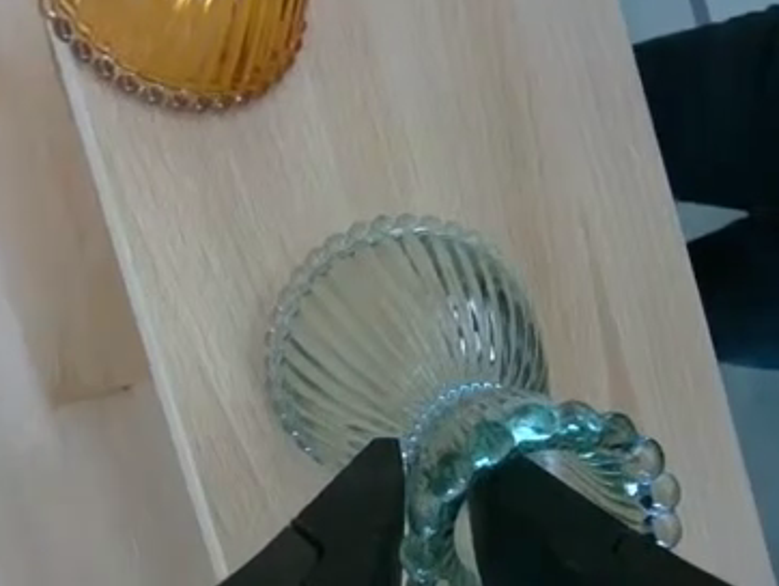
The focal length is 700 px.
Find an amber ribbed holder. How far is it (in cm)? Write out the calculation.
Location: (183, 20)
Edge pixels: (54, 31), (302, 31)
Size in the image = 302 - 54 = 248 px
True size: about 5.7 cm
Distance from the camera = focal length * true size / size in the image = 700 * 5.7 / 248 = 16.1 cm
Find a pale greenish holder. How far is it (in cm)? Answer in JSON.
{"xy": [403, 339], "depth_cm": 14.6}
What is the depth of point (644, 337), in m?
0.24
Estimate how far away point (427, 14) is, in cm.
20.9
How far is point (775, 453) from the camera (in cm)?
187.8
